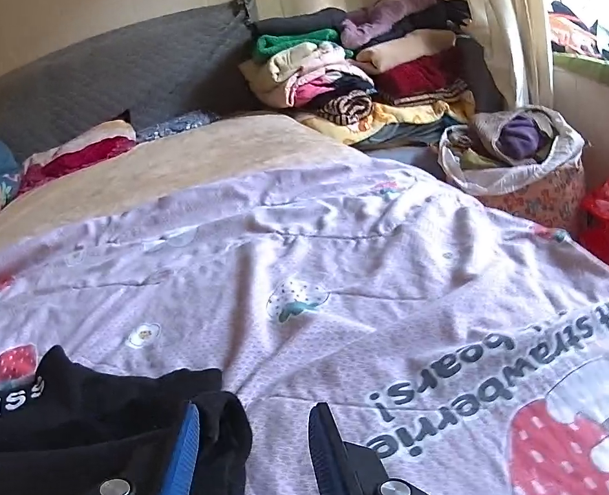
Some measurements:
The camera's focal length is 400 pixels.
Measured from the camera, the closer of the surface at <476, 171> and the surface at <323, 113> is the surface at <476, 171>.
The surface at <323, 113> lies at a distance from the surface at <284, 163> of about 0.74 meters.
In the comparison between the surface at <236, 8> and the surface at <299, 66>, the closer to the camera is the surface at <299, 66>.
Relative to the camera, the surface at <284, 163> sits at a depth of 0.78 meters.
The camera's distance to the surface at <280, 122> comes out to 1.26 meters.
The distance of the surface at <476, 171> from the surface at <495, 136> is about 0.17 meters.
